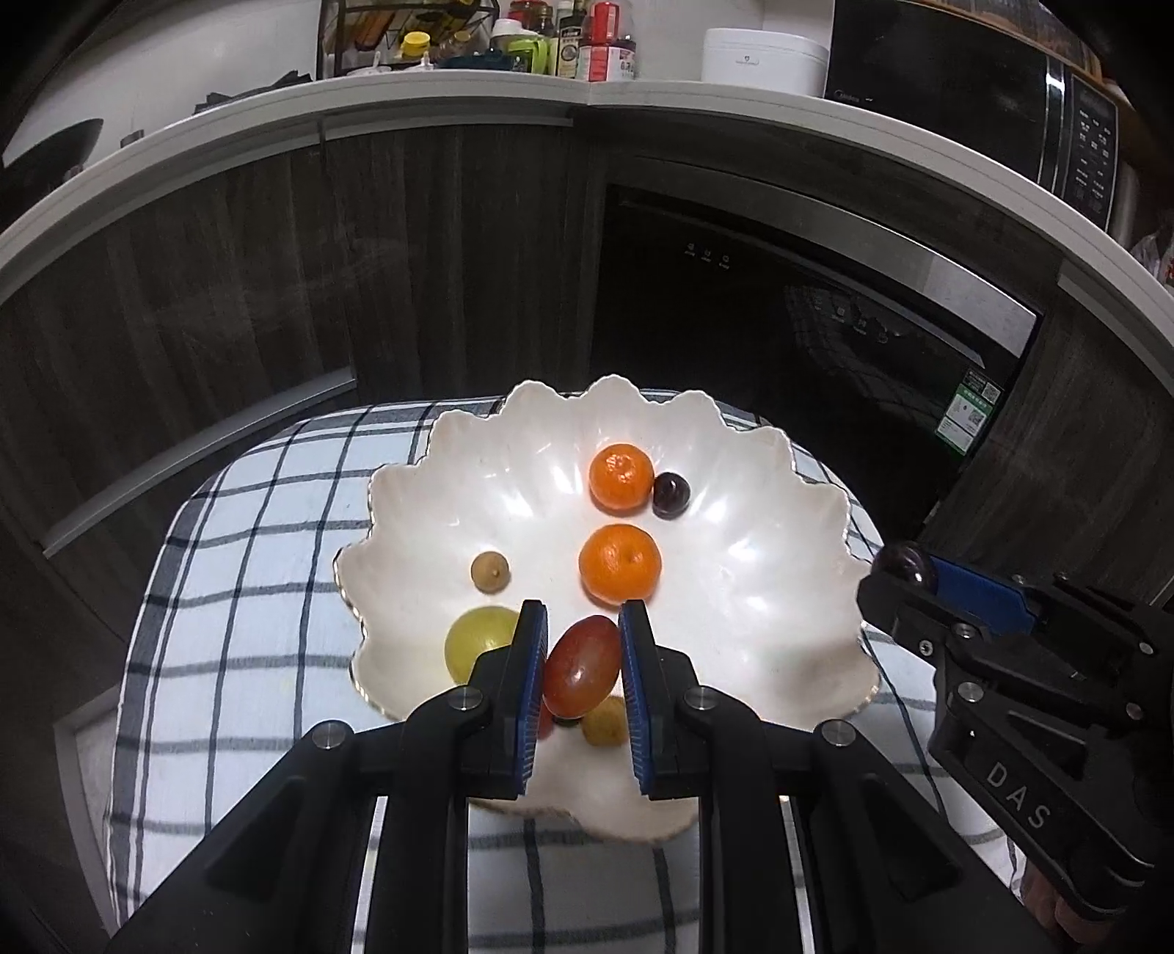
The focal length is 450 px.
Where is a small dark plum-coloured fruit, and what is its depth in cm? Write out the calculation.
Position in the image: (670, 494)
Edge pixels: (670, 520), (672, 473)
Size in the image = √((672 - 670)² + (520 - 473)²) = 47 px
True size ≈ 3.2 cm
Distance = focal length · true size / size in the image = 450 · 3.2 / 47 = 30.6 cm
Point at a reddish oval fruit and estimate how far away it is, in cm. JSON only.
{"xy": [582, 666], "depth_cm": 10.8}
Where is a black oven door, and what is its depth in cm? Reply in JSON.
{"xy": [808, 353], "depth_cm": 45.8}
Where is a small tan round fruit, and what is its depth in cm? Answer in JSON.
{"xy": [490, 571], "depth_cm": 25.1}
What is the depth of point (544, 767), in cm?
18.2
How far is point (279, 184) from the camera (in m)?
0.320
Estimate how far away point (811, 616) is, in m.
0.230
